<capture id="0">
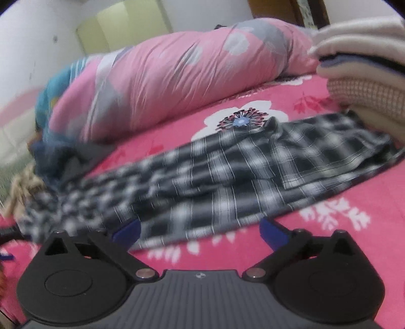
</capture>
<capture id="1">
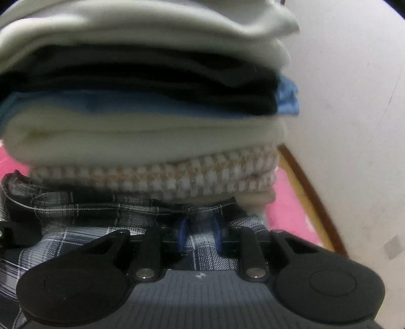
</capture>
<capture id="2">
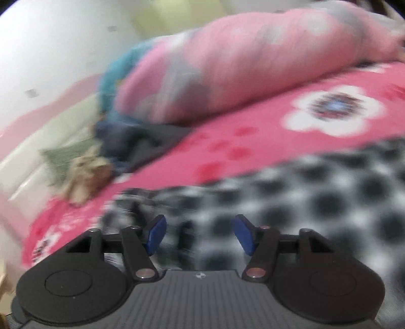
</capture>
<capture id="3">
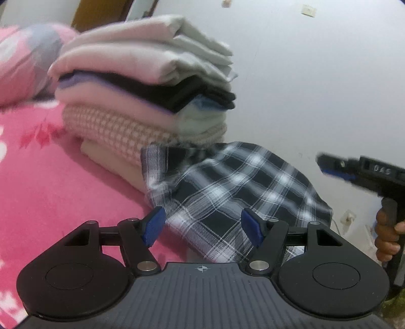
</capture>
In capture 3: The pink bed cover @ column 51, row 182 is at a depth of 199mm.
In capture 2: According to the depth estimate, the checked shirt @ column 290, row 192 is 206mm from the camera.
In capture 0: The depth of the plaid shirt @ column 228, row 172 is 311mm.
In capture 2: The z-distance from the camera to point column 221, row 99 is 544mm.
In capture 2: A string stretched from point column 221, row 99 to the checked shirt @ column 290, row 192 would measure 421mm.
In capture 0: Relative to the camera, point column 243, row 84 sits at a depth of 576mm.
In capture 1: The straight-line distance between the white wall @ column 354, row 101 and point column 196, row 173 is 1061mm.
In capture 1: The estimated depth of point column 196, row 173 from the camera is 128mm.
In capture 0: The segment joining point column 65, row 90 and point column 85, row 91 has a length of 110mm.
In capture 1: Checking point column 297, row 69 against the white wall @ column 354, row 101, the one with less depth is the white wall @ column 354, row 101.
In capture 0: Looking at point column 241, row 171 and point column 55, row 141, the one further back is point column 55, row 141.
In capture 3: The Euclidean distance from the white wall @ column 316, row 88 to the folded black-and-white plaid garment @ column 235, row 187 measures 1050mm.
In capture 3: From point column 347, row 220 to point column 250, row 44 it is 1308mm.
